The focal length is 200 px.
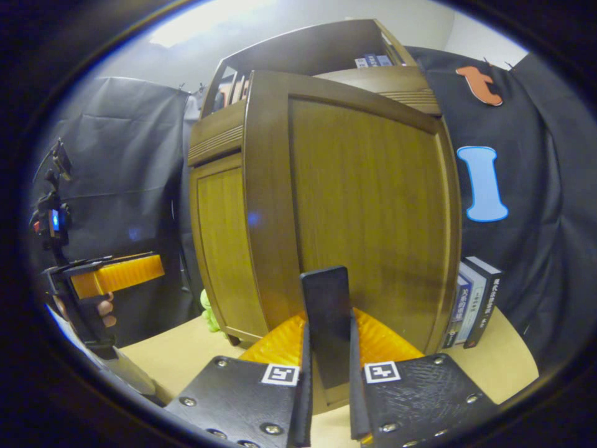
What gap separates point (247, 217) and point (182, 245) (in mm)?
844

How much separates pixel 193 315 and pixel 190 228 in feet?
1.67

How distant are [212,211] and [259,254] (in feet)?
1.07

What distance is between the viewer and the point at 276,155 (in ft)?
0.48

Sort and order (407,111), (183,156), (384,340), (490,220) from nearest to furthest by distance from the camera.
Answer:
(384,340) < (407,111) < (490,220) < (183,156)

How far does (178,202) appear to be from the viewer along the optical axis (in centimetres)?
80.3

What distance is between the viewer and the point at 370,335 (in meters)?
0.10

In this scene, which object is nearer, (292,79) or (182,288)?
(292,79)

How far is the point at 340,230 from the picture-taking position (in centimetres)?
16.9

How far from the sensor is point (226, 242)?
415mm

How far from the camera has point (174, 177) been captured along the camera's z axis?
0.77 m

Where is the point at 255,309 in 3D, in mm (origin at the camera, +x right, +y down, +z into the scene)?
(-103, 214, 402)

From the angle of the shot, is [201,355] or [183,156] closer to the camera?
[201,355]

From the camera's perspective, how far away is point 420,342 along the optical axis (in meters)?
0.25

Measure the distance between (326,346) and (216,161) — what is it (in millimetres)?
432

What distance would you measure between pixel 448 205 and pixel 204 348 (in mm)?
820

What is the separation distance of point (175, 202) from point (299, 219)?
2.820 feet

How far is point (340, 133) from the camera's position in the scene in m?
0.16

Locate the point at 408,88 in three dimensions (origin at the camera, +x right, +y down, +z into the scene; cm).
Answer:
(16.8, -26.1, 22.0)

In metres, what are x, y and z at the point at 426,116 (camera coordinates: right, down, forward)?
(0.180, -0.185, 0.209)

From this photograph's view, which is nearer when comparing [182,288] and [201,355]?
[201,355]

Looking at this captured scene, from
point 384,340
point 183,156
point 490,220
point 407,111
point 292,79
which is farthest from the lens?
point 183,156

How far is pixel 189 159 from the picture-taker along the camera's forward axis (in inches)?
16.46
